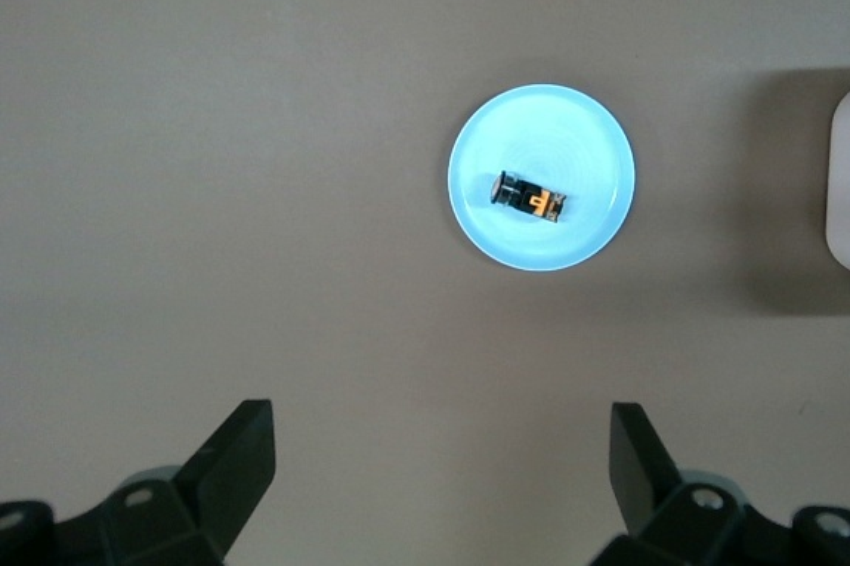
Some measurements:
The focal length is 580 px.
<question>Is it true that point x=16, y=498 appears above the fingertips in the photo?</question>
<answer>no</answer>
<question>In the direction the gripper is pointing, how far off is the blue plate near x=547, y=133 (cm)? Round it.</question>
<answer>43 centimetres</answer>
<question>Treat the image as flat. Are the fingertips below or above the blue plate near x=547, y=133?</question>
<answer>below</answer>
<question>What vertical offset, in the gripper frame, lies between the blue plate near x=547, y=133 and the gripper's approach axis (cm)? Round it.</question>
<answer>11 centimetres up</answer>
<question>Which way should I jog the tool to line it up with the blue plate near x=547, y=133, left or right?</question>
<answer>right</answer>
